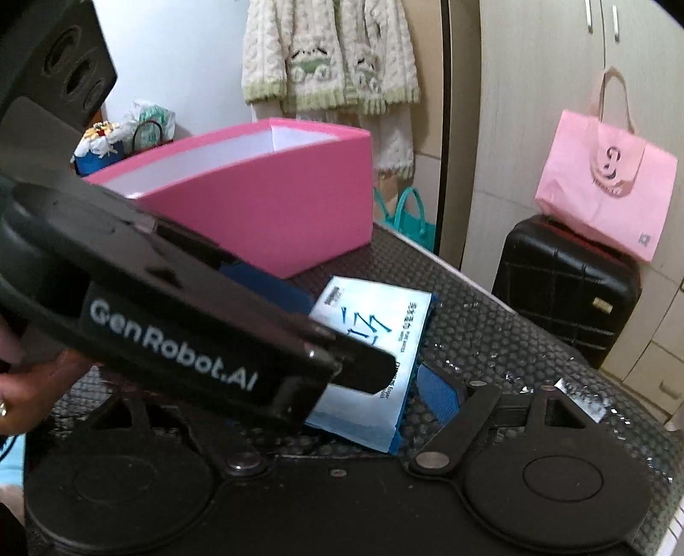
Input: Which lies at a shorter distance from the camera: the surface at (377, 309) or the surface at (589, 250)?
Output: surface at (377, 309)
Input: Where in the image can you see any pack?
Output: (376, 325)
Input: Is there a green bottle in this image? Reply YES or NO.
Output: NO
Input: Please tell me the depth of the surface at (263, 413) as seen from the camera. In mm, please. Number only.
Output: 69
